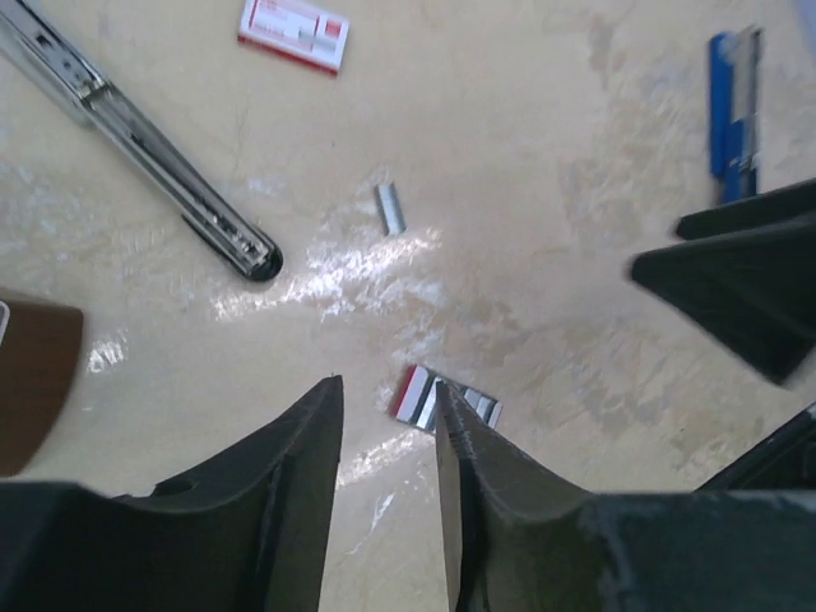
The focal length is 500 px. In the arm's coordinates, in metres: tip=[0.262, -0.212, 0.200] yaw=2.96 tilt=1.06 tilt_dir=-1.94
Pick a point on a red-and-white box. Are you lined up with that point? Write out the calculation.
Red-and-white box: at (298, 31)
Going straight down, the gripper lands at: (309, 398)
Error right in the image ≈ -0.021 m
Error up in the image ≈ 0.243 m
Image right, in the arm's axes = (cos(yaw), sin(yaw)) = (cos(2.96), sin(2.96)) = (-0.984, 0.181)
Image up, in the arm's axes = (-sin(yaw), cos(yaw)) = (-0.181, -0.984)
Move = error right × image right + error up × image up = -0.021 × (-0.984, 0.181) + 0.243 × (-0.181, -0.984) = (-0.023, -0.243) m
New position = tip + move = (0.262, -0.212) + (-0.023, -0.243) = (0.239, -0.455) m
Distance to move = √((-0.023)² + (-0.243)²) = 0.244 m
Lined up (within 0.02 m)? 0.244 ≥ 0.02, so no
